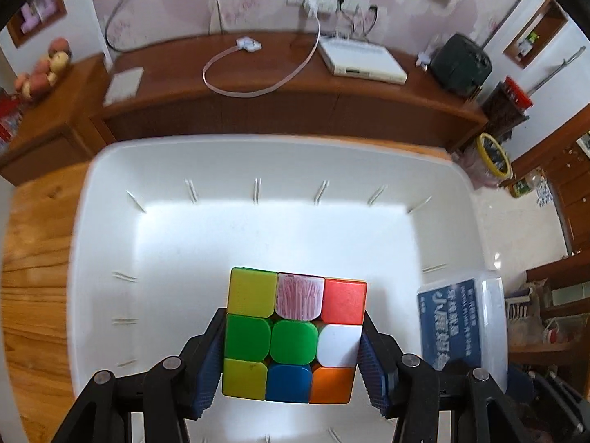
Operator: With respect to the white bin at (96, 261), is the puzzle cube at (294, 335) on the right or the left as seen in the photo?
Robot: right
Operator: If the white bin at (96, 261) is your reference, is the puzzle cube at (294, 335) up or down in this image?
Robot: down
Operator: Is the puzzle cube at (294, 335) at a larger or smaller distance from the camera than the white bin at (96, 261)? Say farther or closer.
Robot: closer
